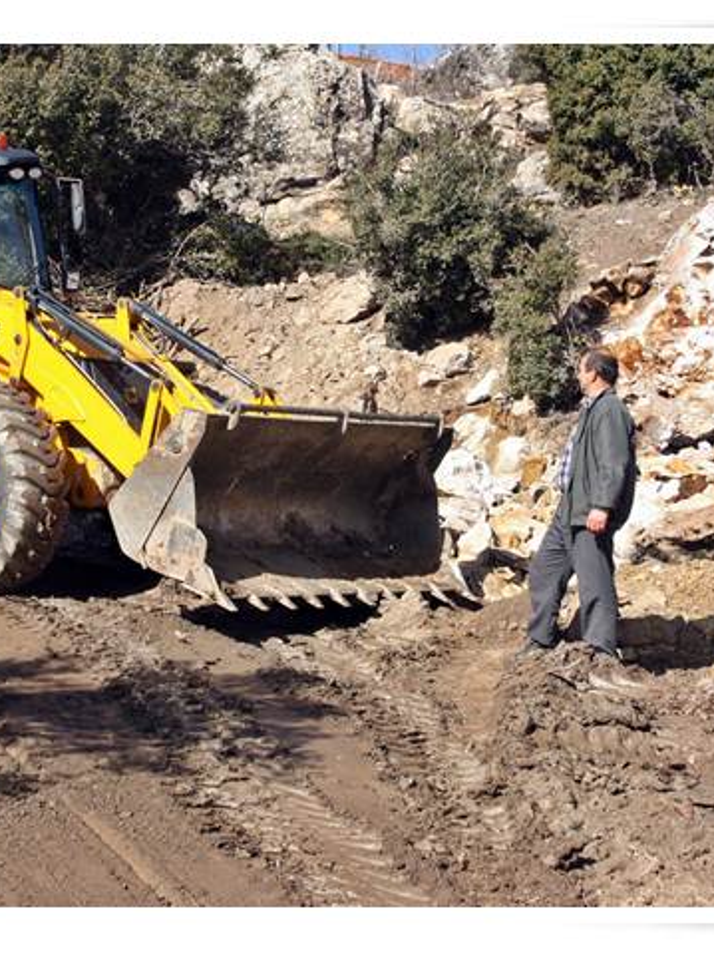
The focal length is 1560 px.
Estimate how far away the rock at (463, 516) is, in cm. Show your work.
Edges: (438, 511), (488, 511)
True size ~ 36.2 cm
Apparent size = 488 - 438 = 50 px
Distance = focal length * true size / apparent size = 1560 * 36.2 / 50 = 1129.4 cm
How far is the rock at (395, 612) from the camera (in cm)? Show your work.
Edges: (369, 624), (428, 604)
True size ~ 35.8 cm
Apparent size = sqrt((428 - 369)**2 + (624 - 604)**2) = 62 px
Distance = focal length * true size / apparent size = 1560 * 35.8 / 62 = 900.8 cm
